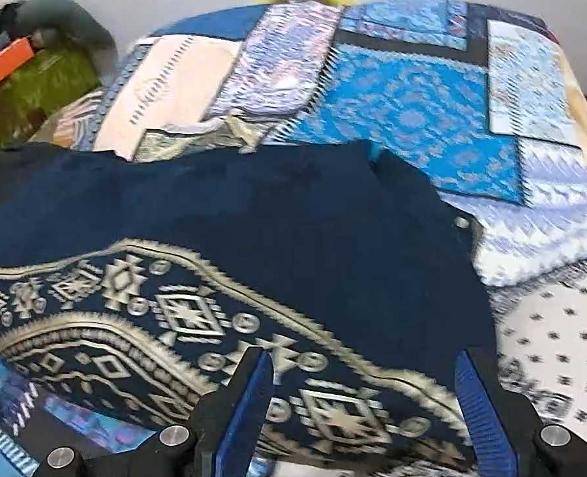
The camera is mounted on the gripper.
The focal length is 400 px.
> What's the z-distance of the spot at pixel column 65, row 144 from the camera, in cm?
82.3
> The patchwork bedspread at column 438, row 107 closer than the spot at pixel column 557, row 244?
no
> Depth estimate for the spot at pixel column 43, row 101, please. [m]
1.296
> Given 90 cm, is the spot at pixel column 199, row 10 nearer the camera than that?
no
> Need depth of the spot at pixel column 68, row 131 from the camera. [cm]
95.3
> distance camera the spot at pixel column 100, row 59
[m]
1.533
